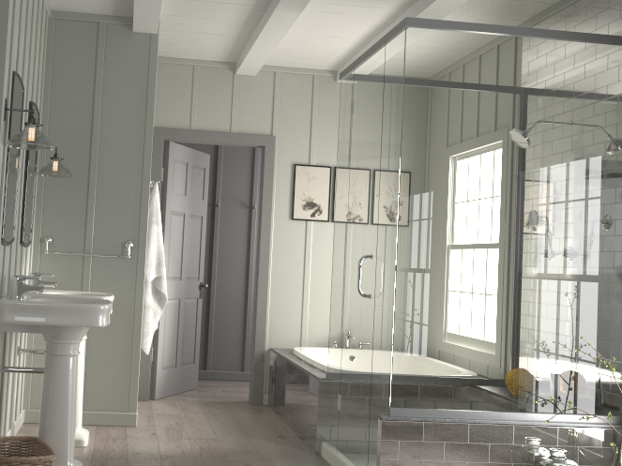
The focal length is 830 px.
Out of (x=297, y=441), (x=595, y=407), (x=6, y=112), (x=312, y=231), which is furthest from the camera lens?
(x=312, y=231)

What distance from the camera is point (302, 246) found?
6.85 m

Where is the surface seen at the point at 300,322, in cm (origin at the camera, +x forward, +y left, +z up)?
(683, 9, -73)

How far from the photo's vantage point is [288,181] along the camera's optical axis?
22.5 feet

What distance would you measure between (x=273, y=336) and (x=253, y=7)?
2738 millimetres

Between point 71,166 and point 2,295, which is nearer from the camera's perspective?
point 2,295

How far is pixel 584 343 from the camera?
4.20 m

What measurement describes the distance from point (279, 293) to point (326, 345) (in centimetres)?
58

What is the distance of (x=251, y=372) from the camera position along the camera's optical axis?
22.1 ft

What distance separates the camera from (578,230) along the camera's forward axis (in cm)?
422

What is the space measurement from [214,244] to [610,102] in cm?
448

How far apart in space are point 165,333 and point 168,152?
4.87 ft

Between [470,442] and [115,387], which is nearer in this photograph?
[470,442]

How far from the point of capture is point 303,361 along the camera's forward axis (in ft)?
19.6

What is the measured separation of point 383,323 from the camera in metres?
4.15

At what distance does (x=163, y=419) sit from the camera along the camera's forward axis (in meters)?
5.83

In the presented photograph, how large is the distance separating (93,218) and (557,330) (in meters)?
3.00

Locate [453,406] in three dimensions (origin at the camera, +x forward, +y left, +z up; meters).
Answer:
(4.05, -0.67, -0.82)

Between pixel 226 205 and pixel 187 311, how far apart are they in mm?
1354

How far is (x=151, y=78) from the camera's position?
18.4 feet

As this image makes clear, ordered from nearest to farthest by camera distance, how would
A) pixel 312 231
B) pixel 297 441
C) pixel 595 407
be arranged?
pixel 595 407
pixel 297 441
pixel 312 231

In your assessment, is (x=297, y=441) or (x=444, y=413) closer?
(x=444, y=413)

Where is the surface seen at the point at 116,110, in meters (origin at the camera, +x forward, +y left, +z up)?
(5.54, 1.32, 0.84)
